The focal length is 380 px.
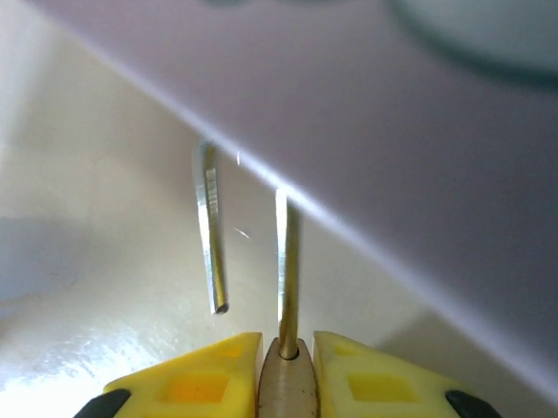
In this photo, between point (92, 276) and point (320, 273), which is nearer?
point (320, 273)

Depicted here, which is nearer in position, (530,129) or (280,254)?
(530,129)

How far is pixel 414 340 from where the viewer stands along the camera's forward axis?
8.8 cm

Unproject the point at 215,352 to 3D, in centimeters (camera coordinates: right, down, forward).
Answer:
(-1.3, 3.0, 7.7)

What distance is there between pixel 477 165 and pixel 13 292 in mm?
226

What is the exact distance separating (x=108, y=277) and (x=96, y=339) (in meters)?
0.028

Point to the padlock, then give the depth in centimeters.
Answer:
(287, 392), 7.7 centimeters

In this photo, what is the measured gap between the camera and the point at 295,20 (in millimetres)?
111

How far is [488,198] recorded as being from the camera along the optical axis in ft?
0.266

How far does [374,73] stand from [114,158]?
0.364 ft

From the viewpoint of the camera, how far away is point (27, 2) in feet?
0.678

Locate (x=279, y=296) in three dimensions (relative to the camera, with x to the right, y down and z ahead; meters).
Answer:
(0.000, 0.025, 0.107)

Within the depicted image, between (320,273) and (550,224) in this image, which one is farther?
(320,273)

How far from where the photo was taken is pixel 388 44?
0.316ft

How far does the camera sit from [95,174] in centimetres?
16.4

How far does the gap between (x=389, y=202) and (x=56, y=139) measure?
6.52 inches

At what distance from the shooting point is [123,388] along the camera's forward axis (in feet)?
0.209

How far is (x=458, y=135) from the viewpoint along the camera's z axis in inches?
3.36
